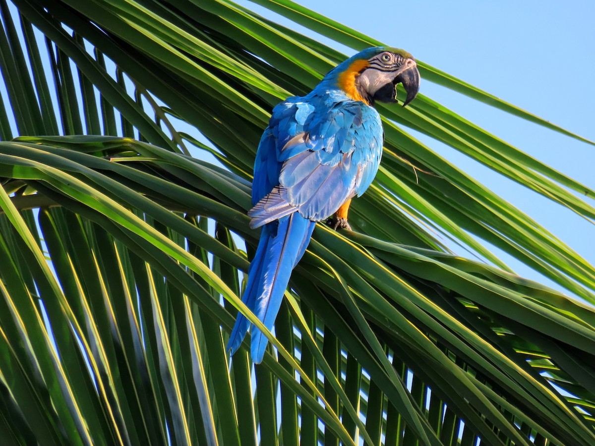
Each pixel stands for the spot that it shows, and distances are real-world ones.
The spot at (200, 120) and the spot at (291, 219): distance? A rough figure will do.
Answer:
0.3 m.
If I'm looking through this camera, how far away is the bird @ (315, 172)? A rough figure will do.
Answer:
1.9 m.
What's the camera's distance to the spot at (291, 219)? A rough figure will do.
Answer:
1.7 m.
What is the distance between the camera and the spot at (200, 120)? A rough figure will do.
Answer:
1.9 m.
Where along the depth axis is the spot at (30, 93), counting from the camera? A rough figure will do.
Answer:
1.9 m.
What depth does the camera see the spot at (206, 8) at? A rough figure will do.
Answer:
1.9 m.
